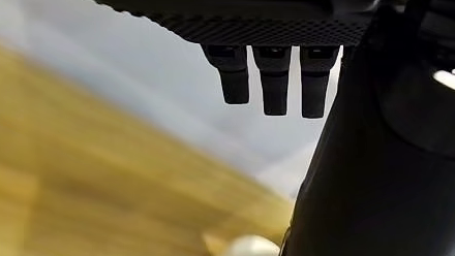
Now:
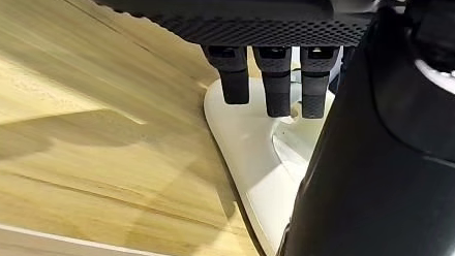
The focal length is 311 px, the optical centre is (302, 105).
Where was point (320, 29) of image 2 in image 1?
on the gripper
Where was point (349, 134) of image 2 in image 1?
on the gripper
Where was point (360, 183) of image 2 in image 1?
on the gripper
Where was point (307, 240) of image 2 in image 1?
on the gripper
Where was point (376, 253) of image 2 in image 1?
on the gripper
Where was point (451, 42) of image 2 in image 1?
on the gripper
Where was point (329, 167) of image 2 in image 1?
on the gripper
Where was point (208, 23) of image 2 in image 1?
on the gripper
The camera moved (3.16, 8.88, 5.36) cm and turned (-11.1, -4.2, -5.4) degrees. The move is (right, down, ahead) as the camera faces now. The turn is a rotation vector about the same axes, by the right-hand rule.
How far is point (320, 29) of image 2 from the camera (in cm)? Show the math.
In image 1: it moves with the camera, so can't triangulate
Depth by eye ~ 7.6 cm
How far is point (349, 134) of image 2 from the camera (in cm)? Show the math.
In image 1: it moves with the camera, so can't triangulate
Depth by eye ~ 6.1 cm
